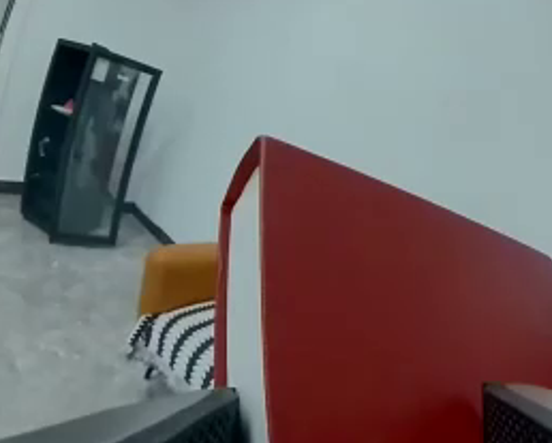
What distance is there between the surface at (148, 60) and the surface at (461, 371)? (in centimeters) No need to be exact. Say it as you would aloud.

Two hundred sixty-six centimetres.

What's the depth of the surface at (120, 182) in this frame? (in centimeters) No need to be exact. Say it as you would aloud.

One hundred eighty-five centimetres.

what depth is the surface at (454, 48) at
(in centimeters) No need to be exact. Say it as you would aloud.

Ninety-eight centimetres.

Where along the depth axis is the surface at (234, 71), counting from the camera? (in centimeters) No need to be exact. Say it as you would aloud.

One hundred seventy-six centimetres.

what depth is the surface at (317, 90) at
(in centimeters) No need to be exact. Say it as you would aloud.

One hundred thirty-eight centimetres.

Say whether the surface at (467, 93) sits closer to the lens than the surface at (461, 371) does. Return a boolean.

False

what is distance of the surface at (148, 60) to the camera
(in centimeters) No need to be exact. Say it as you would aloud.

Two hundred twenty-four centimetres.

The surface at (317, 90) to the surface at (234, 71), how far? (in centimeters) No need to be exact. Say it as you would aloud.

Sixty-two centimetres.

